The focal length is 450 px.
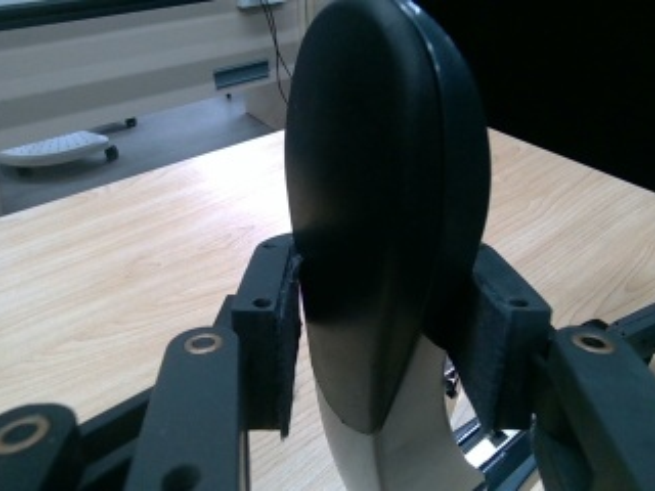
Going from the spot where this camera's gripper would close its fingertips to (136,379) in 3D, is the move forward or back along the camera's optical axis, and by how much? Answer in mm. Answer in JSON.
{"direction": "forward", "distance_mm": 202}

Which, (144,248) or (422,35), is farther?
(144,248)

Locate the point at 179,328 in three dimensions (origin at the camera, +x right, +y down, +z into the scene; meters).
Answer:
(-0.118, 0.066, 0.353)

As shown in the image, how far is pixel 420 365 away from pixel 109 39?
1.55m

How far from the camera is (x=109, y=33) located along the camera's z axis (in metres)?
1.31

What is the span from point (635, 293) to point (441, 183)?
1.262 ft

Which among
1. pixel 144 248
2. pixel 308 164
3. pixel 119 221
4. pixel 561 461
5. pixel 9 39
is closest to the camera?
pixel 561 461

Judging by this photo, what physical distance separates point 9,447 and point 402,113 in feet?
0.23

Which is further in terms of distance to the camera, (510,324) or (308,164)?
(308,164)

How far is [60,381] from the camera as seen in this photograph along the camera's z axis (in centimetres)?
31.5

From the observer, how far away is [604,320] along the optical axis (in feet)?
1.14

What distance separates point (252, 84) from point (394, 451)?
1.73 metres

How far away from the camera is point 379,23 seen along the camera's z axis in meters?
0.07

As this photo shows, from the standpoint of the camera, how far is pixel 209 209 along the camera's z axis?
48.5 centimetres

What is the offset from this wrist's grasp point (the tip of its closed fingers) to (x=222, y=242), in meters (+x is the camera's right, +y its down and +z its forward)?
(-0.113, -0.010, 0.325)

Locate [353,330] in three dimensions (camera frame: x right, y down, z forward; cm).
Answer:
(0.5, 1.7, 9.0)

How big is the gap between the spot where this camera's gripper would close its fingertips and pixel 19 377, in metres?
0.32

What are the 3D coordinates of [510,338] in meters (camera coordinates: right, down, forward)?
(0.030, 0.015, 0.073)

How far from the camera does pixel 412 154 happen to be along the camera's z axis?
0.232 feet

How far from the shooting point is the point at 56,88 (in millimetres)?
1293

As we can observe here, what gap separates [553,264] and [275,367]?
388 millimetres

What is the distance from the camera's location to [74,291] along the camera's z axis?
38.9 centimetres

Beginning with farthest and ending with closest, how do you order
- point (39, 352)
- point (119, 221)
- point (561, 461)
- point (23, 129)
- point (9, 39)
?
1. point (23, 129)
2. point (9, 39)
3. point (119, 221)
4. point (39, 352)
5. point (561, 461)

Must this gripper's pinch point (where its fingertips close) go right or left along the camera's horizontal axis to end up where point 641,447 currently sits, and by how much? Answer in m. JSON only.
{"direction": "right", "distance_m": 0.027}

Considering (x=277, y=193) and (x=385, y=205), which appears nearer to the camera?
(x=385, y=205)

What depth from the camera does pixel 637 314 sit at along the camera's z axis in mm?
297

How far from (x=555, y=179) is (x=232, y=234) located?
0.38 meters
